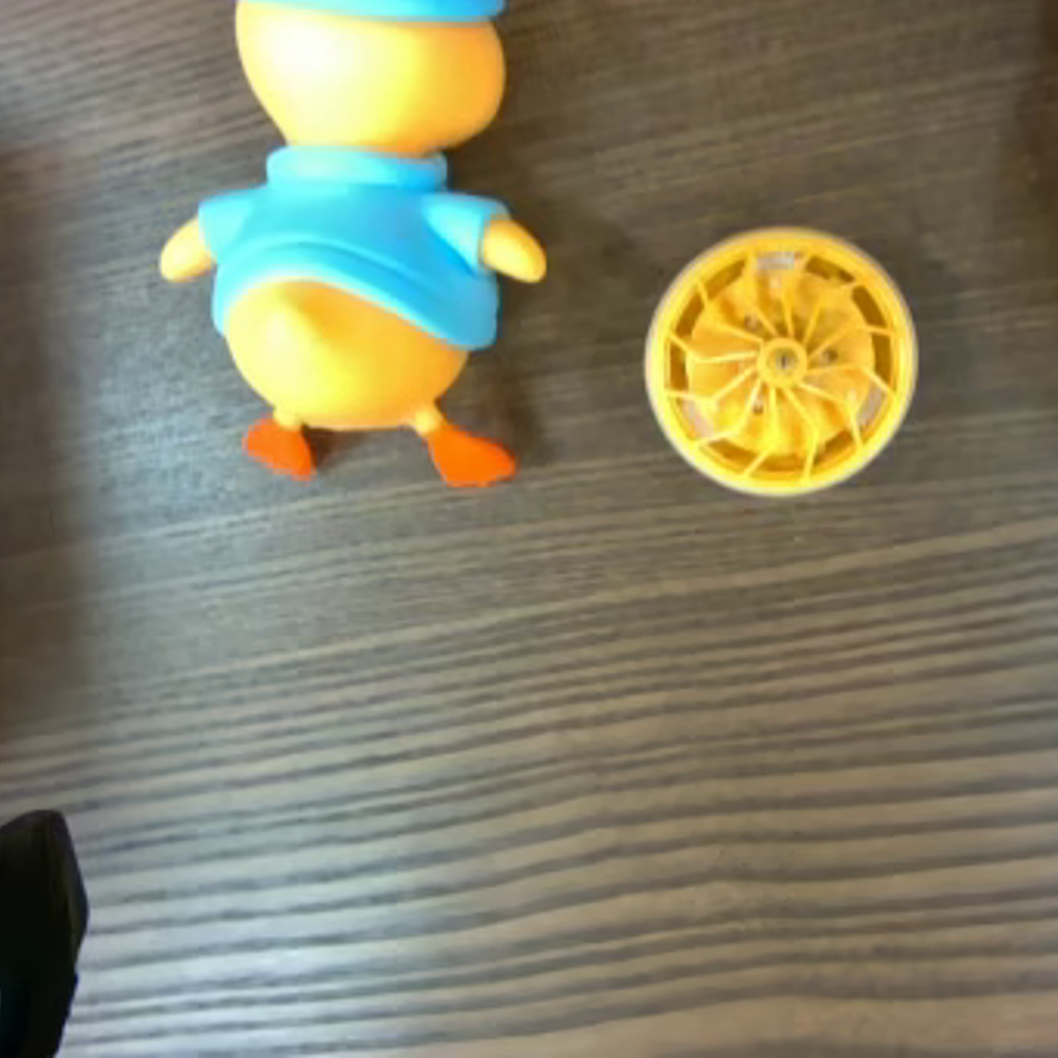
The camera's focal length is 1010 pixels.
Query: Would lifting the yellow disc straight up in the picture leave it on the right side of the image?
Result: yes
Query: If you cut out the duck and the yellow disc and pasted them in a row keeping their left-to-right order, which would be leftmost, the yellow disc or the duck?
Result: the duck
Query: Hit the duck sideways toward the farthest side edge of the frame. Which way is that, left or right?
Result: right
